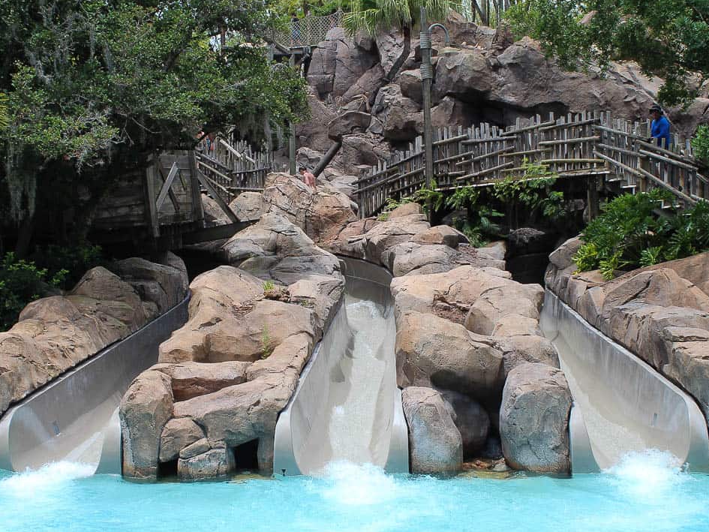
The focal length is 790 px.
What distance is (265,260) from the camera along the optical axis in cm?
1368

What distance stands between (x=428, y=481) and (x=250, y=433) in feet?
5.24

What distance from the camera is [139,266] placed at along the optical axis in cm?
1234

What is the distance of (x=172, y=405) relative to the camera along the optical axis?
716 centimetres

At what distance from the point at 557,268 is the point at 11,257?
868 centimetres

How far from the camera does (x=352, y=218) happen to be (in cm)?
1952

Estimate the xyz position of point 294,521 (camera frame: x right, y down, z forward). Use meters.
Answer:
(-0.45, 1.94, 5.98)

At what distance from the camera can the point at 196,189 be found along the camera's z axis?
1613 centimetres

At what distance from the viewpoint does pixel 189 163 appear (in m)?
16.0

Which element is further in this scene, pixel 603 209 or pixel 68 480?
pixel 603 209

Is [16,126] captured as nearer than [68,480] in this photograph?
No

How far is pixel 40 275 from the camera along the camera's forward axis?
35.8 ft

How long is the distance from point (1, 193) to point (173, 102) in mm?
2815

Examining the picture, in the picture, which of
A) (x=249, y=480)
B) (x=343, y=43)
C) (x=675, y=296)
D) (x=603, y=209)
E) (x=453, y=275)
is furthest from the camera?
(x=343, y=43)

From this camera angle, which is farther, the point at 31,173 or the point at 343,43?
the point at 343,43

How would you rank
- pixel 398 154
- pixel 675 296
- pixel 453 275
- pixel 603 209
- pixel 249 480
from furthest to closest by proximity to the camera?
pixel 398 154, pixel 603 209, pixel 453 275, pixel 675 296, pixel 249 480

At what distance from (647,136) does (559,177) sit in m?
2.40

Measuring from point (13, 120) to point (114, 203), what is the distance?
15.2ft

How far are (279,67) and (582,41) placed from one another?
194 inches

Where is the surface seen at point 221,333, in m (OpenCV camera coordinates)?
(-1.46, 0.74, 8.71)

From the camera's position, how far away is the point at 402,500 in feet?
21.0

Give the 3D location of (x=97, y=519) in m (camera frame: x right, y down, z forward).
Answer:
(-1.99, 1.97, 6.10)

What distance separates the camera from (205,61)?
456 inches
